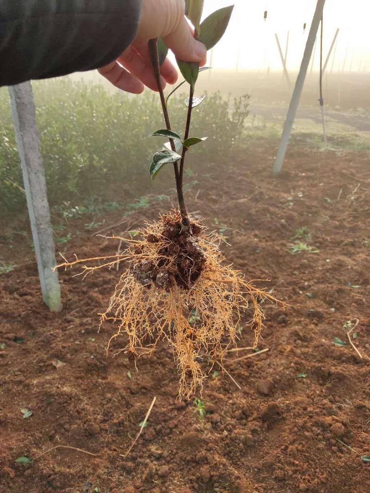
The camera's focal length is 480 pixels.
**Question:** Which is the more distant of pixel x=297, y=298 and the dry stalk seen at x=141, y=428? Tell me briefly.
**Answer:** Pixel x=297, y=298 is further.

**Question:** Checking: how far is pixel x=363, y=341 from my camera right now? Roughly is fine. Tell me briefly.
**Answer:** I'd say 1.6 m.

**Question:** Pixel x=221, y=396 — depth? Roughly is fine. Tell me briefly.
**Answer:** It's 1.4 m away.

